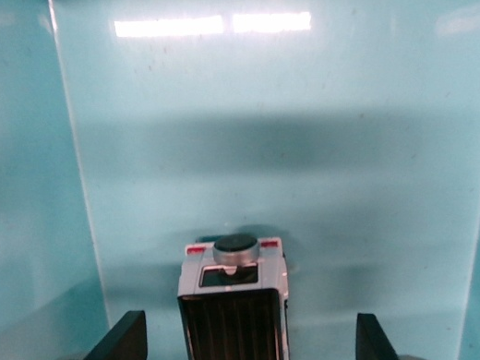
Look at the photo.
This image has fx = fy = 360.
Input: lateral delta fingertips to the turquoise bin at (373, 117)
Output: About 60 millimetres right, I think.
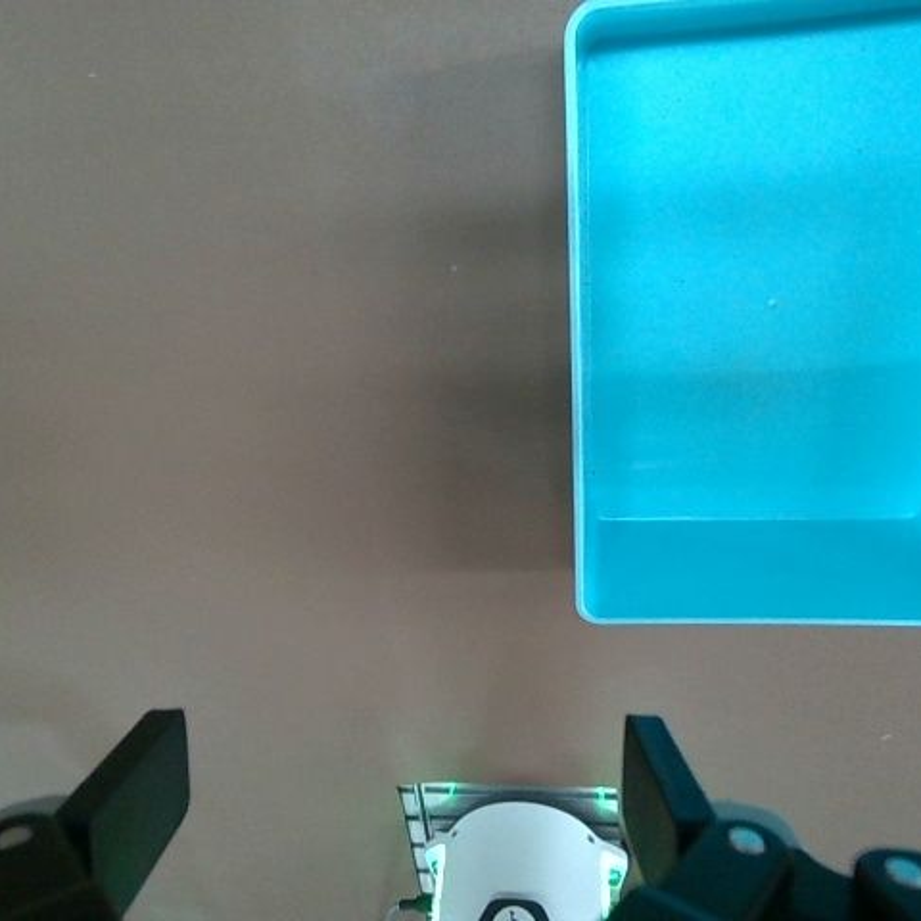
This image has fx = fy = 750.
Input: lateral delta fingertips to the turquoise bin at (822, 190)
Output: About 213 millimetres right, I think.
